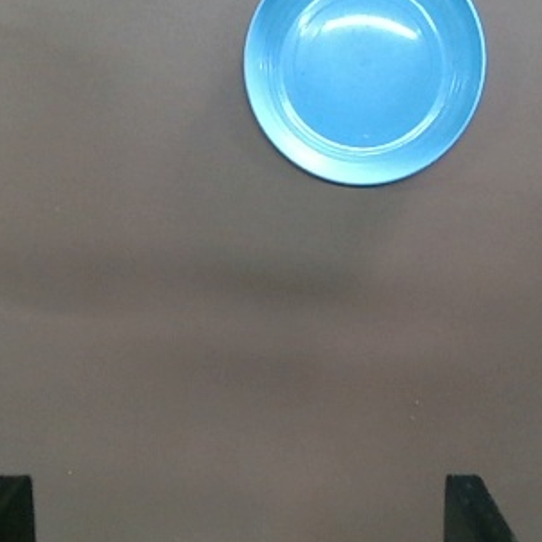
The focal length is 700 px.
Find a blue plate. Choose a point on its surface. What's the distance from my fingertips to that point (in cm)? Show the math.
Where the fingertips would meet: pixel (242, 489), depth ≈ 16.4 cm
Blue plate: pixel (365, 56), depth ≈ 59.3 cm
Ahead = object depth - fingertip depth = 59.3 - 16.4 = 42.9 cm
Right of the fingertips ≈ 7.7 cm
Down from the fingertips ≈ -20.7 cm
Distance = √(ahead² + right² + down²) = √(42.9² + 7.7² + (-20.7)²) = 48.3 cm
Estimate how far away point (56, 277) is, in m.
0.645
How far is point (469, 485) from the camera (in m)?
0.141
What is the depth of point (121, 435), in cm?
67.3
